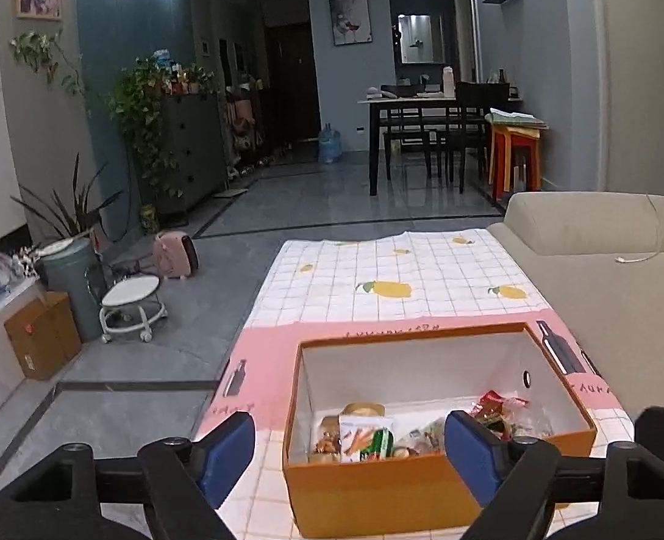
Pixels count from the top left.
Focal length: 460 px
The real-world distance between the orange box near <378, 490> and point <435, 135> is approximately 4.05 m.
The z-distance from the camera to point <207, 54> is 4.46 m.
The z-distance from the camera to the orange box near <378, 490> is 0.37 m.
